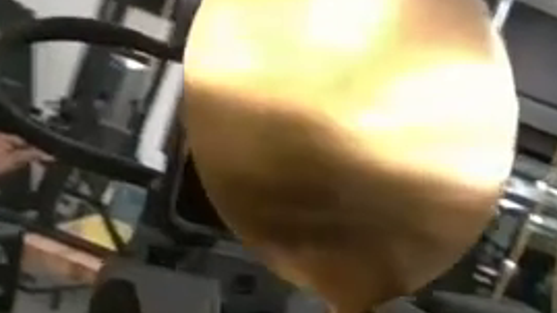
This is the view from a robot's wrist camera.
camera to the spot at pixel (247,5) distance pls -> About 89mm
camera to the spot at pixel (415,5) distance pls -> About 90mm
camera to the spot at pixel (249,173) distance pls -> About 89mm
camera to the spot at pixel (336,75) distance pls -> About 86mm
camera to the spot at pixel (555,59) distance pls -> About 4676mm
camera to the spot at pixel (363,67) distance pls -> About 87mm
